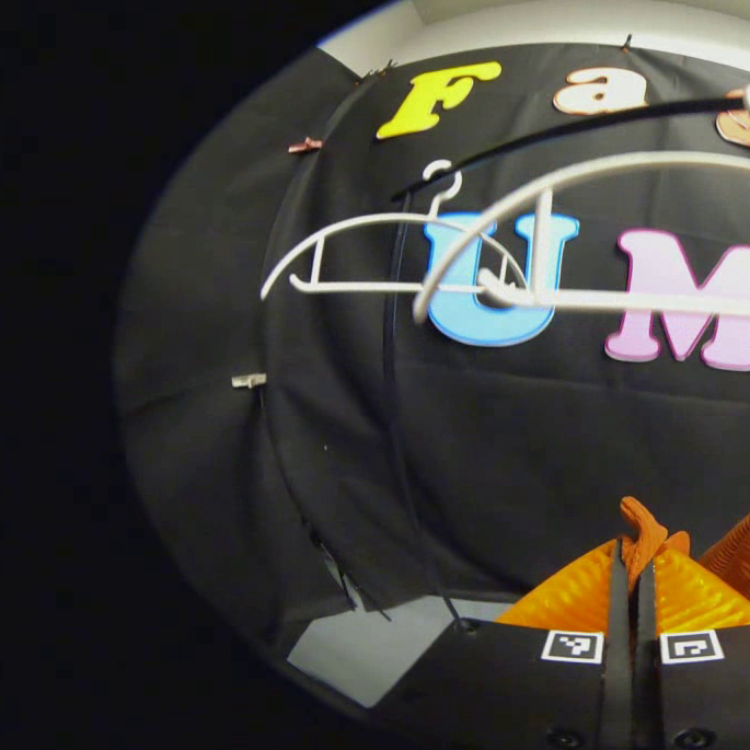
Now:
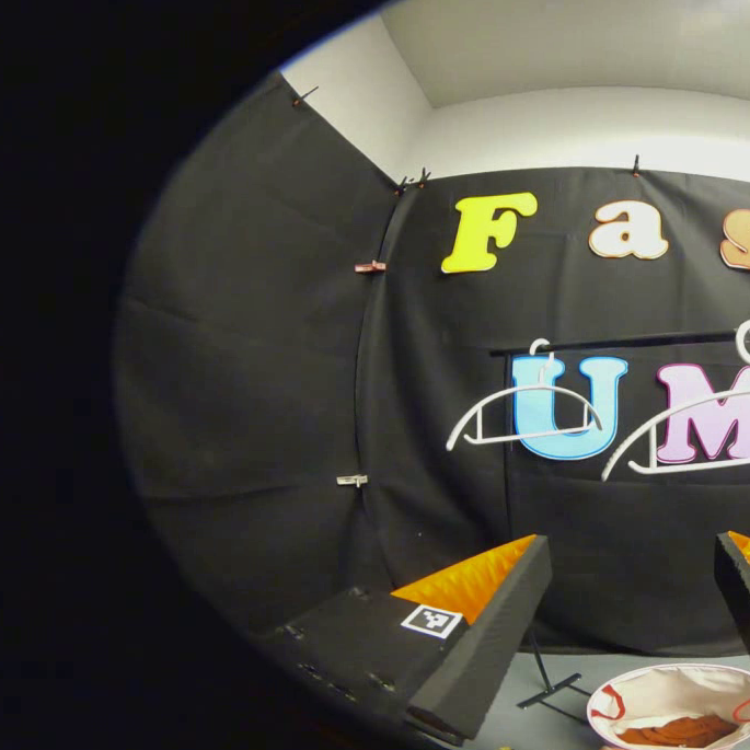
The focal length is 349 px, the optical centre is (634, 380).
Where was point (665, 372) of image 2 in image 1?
[628, 239]
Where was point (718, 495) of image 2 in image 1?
[682, 411]
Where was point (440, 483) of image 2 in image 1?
[344, 380]
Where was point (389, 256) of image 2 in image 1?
[327, 135]
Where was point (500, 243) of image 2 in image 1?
[448, 105]
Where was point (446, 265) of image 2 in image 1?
[382, 131]
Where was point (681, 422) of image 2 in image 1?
[644, 309]
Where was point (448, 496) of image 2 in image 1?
[351, 396]
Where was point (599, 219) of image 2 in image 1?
[570, 81]
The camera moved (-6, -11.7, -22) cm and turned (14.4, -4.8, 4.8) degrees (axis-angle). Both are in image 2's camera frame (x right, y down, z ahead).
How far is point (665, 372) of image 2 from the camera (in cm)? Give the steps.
Match in image 1: (628, 239)
Lens distortion: too large to triangulate
Estimated depth: about 93.1 cm
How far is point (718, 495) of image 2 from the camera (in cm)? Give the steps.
Match in image 1: (682, 411)
Lens distortion: too large to triangulate
Estimated depth: about 87.7 cm
